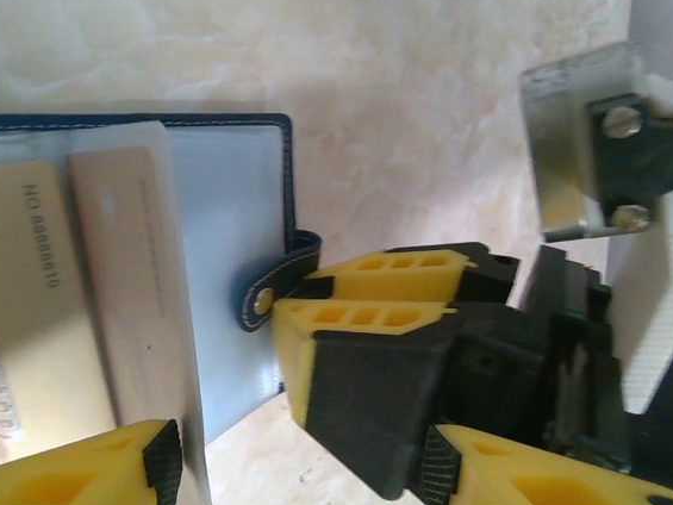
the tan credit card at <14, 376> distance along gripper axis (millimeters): 19
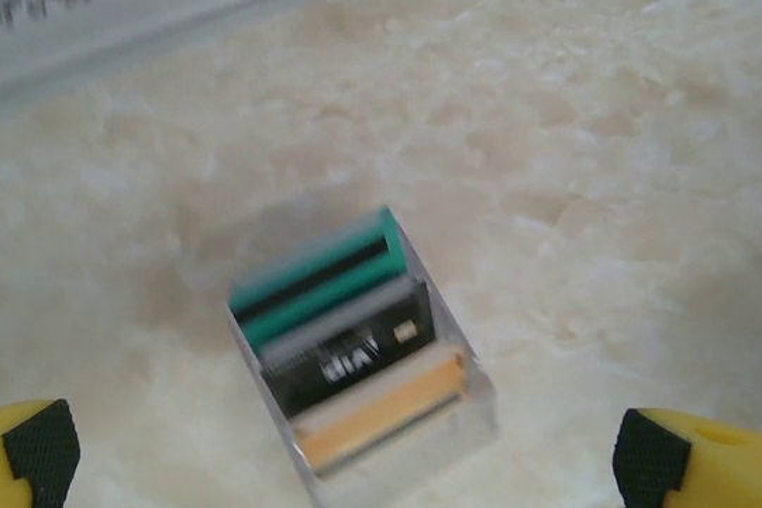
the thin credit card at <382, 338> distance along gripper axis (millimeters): 162
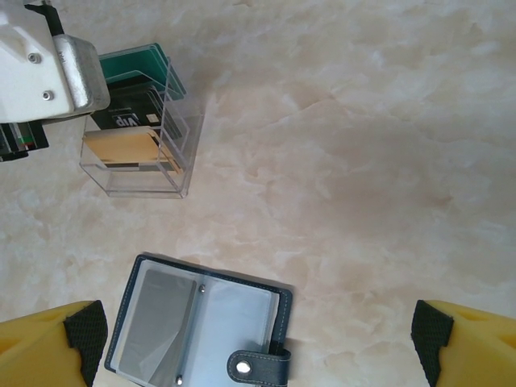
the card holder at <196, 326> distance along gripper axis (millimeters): 115
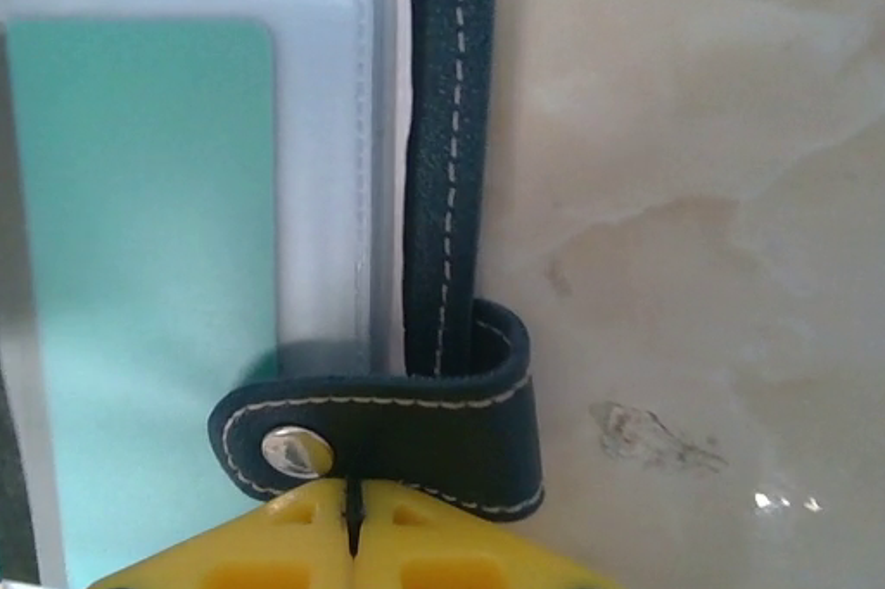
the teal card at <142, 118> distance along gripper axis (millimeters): 17
